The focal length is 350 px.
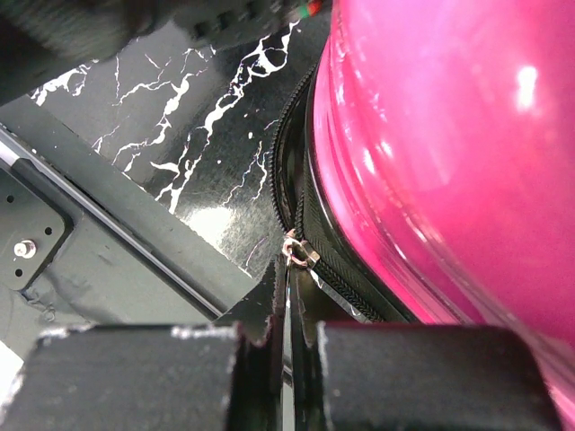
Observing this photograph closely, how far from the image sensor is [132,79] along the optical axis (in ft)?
0.872

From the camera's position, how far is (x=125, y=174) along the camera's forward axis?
0.266 metres

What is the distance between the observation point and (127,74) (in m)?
0.266

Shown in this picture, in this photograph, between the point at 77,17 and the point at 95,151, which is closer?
the point at 77,17

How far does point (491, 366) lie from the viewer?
1.24 inches

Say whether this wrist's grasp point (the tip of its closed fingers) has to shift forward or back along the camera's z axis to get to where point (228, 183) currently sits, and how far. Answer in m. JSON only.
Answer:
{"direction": "forward", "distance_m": 0.109}

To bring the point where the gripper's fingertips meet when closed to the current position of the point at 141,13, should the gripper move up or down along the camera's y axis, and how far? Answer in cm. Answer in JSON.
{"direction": "up", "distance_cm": 8.7}

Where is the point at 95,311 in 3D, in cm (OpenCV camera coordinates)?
(-14.8, 7.0, 26.5)

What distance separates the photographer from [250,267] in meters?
0.256

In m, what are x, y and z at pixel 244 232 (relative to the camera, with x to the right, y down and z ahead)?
(-0.034, 0.009, 0.257)

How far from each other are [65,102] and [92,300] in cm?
15.5

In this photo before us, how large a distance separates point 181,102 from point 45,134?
0.127 metres

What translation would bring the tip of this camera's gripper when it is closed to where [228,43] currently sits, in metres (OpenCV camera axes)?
(-0.029, -0.107, 0.024)

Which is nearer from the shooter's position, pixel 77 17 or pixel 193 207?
pixel 77 17

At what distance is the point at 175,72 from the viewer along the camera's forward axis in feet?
0.862

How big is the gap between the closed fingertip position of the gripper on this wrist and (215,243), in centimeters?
12.2

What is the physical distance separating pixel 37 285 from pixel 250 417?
29.3cm

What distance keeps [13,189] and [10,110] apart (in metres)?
0.076

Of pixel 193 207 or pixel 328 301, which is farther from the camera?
pixel 193 207

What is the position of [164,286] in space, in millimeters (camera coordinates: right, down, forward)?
(-94, 50, 262)

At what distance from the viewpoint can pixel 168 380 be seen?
0.101 feet

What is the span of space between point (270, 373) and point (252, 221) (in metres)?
0.210

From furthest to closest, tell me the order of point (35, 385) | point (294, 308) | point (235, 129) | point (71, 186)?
point (71, 186)
point (235, 129)
point (294, 308)
point (35, 385)

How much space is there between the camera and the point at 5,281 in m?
0.267

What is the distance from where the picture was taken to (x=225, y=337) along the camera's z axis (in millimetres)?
34

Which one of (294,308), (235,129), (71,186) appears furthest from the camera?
(71,186)
